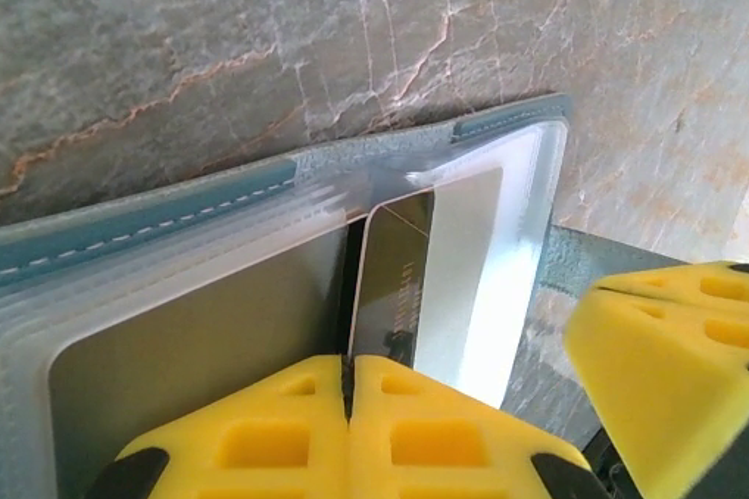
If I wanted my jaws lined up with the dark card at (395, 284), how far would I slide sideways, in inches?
right by 0.3 inches
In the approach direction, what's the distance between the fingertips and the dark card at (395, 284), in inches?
0.6 inches
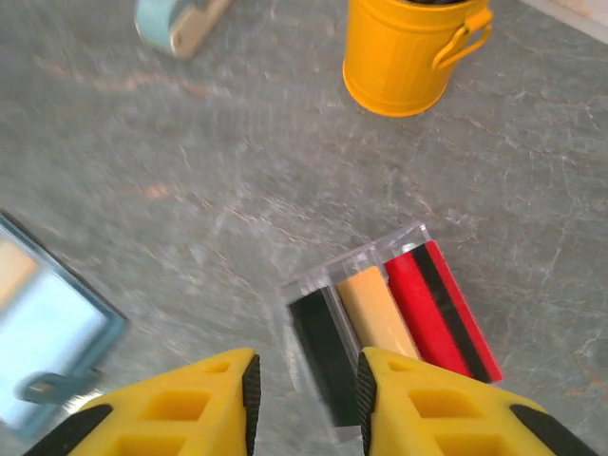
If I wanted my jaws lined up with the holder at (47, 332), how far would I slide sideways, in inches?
left by 7.7 inches
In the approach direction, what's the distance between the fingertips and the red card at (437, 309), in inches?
4.2 inches
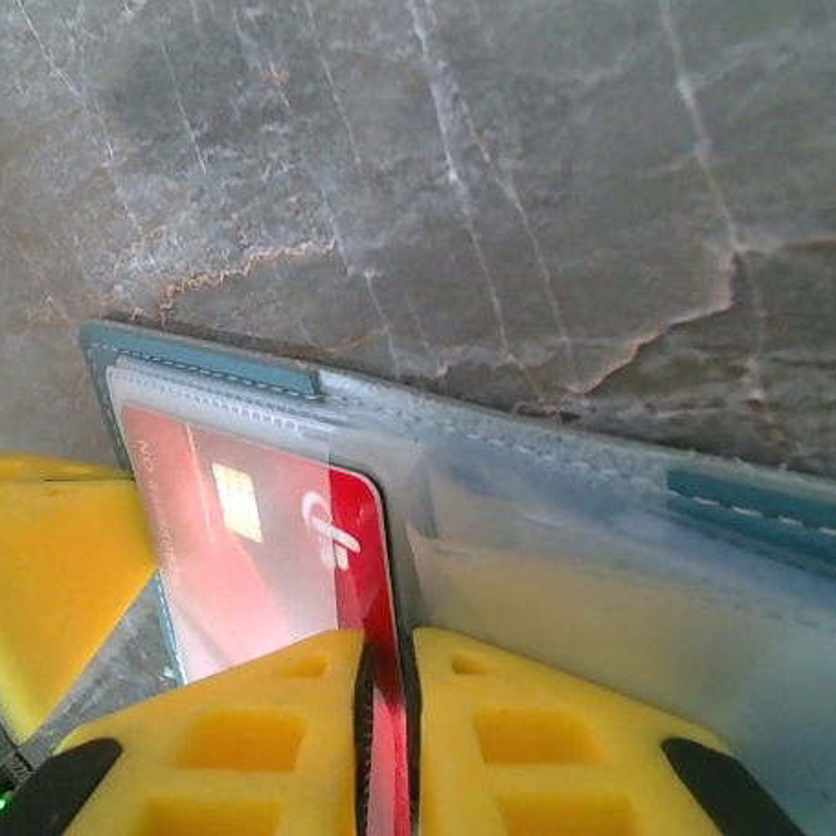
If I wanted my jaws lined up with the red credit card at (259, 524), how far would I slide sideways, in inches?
left by 0.7 inches
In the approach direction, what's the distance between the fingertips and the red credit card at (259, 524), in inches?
0.7 inches
